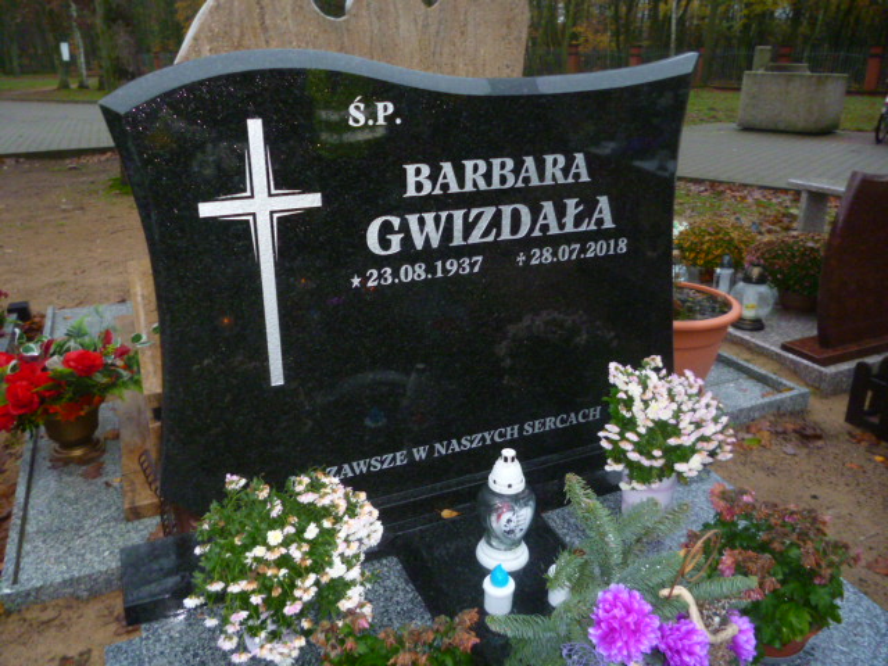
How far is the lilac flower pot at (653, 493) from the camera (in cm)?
143.6
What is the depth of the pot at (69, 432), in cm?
170.9
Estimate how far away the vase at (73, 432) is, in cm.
170.9
